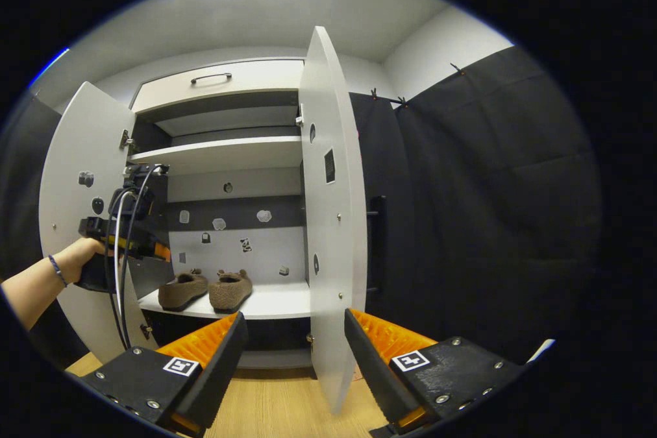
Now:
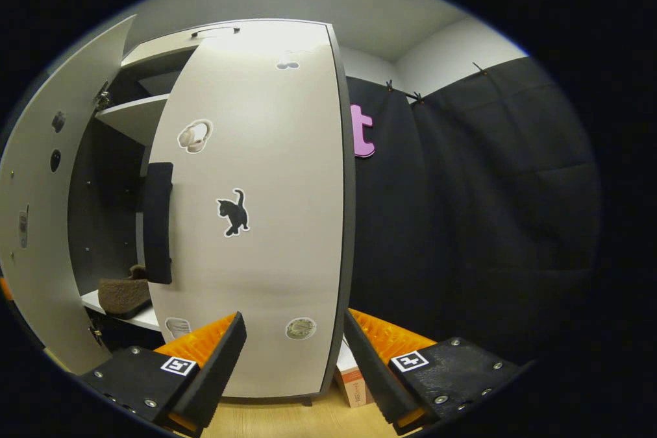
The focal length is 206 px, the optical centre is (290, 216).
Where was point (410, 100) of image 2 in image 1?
[395, 106]
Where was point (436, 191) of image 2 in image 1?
[422, 191]
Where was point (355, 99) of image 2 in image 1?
hidden
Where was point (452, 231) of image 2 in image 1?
[438, 227]
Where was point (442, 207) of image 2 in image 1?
[428, 206]
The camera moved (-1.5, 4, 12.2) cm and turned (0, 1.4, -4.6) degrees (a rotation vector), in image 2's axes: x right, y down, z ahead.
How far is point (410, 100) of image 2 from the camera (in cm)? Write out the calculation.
In image 1: (395, 106)
Lens distortion: too large to triangulate
Depth by eye ~ 79.7 cm
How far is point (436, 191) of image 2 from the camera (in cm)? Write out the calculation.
In image 1: (422, 191)
Lens distortion: too large to triangulate
Depth by eye ~ 71.1 cm
